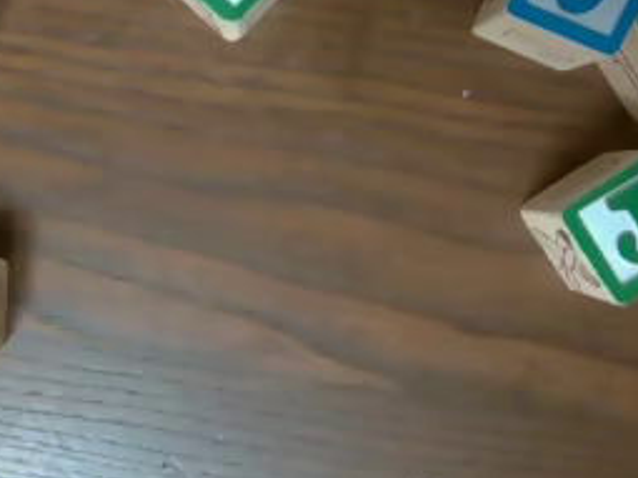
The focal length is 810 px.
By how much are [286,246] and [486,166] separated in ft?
0.203

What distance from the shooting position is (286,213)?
24.9 centimetres

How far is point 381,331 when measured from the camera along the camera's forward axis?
10.04 inches

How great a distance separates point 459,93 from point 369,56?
0.028m

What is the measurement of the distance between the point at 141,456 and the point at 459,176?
12.9cm

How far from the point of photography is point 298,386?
254 millimetres

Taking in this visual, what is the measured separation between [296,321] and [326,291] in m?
0.013

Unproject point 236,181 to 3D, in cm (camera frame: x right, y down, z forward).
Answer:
(-2.6, -1.7, 24.7)

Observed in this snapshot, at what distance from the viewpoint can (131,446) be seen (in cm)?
25.0

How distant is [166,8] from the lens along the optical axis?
241 mm

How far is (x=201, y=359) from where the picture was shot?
250mm

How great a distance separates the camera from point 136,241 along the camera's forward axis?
24.6cm

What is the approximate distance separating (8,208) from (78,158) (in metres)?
0.027

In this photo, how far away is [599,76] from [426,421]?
11.1cm

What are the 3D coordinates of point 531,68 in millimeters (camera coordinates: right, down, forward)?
(58, -48, 253)

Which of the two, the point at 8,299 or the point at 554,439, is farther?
the point at 554,439

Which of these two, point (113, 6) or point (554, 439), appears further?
point (554, 439)

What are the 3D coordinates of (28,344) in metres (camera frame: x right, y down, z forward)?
(-0.091, 0.033, 0.245)

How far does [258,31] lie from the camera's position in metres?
0.245

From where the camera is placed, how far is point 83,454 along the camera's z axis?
0.249 meters
